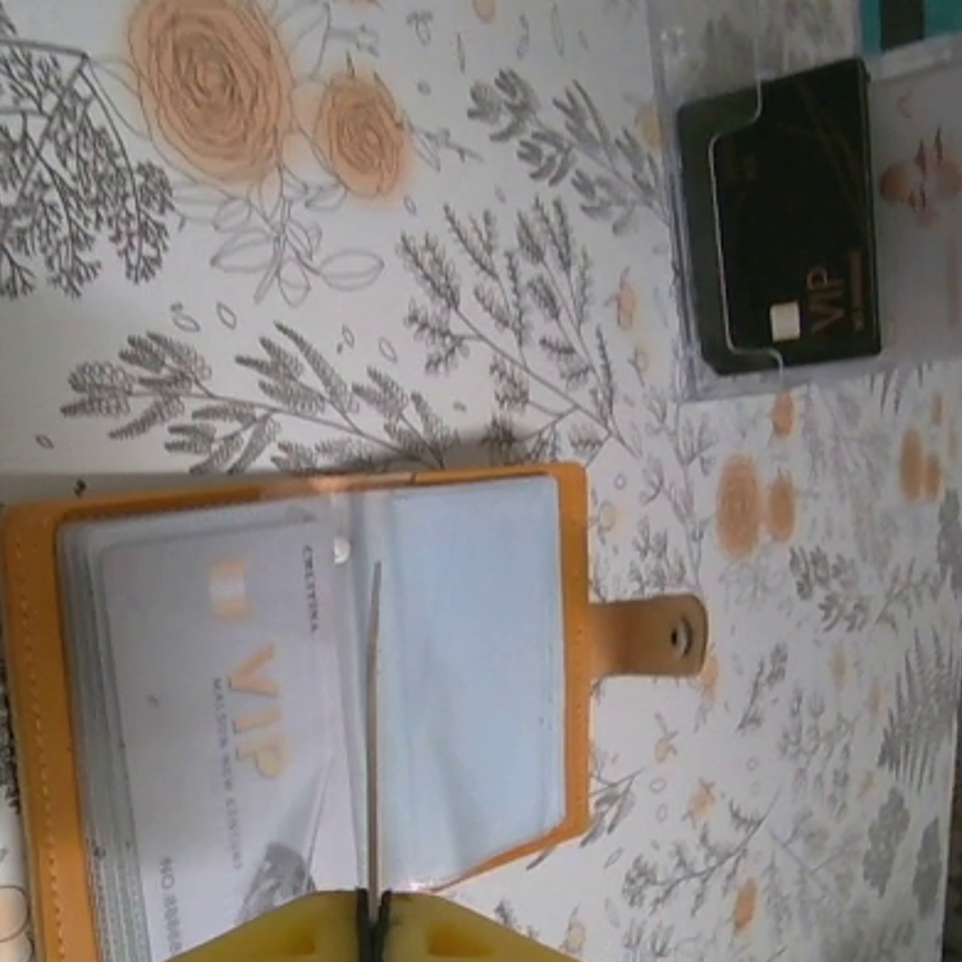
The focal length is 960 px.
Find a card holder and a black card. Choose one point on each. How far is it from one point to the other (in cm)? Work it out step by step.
Card holder: at (131, 633), depth ≈ 17.1 cm
Black card: at (776, 161), depth ≈ 30.3 cm
Offset in the image plane ≈ 22.7 cm
Depth offset = 30.3 − 17.1 = 13.2 cm
Distance = √(offset in the image plane² + depth offset²) = √(22.7² + 13.2²) = 26.3 cm
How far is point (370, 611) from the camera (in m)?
0.213
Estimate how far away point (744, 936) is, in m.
0.393
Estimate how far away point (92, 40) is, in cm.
17.3
